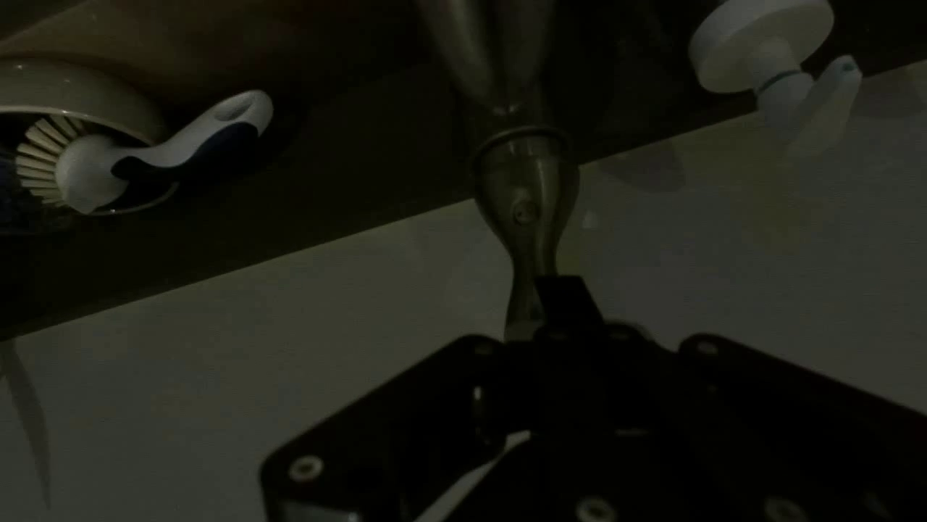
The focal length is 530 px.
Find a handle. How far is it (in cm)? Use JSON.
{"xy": [223, 133], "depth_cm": 33.4}
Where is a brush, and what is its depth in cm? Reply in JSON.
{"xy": [75, 169], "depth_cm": 32.6}
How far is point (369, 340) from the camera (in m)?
0.361
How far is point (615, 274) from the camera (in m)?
0.327
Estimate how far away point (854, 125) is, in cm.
30.8
